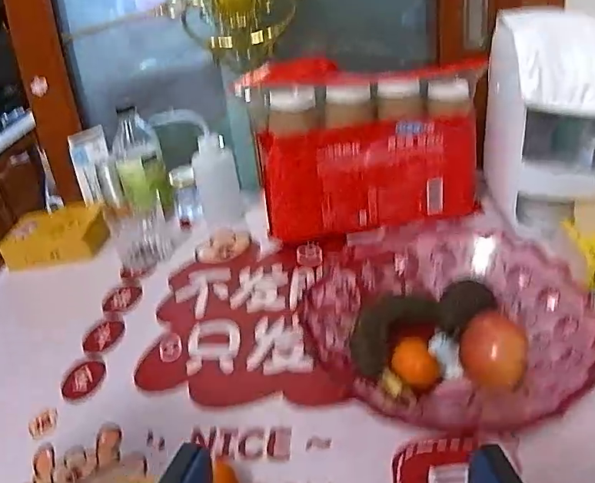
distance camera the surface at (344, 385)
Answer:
33 centimetres
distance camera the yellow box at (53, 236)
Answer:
65 centimetres
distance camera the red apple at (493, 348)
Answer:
35 centimetres
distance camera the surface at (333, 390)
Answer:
40 centimetres
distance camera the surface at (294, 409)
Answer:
39 centimetres
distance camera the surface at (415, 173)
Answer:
57 centimetres
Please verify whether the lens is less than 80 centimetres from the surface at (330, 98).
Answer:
Yes
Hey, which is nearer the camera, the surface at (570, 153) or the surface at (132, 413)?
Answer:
The surface at (132, 413)
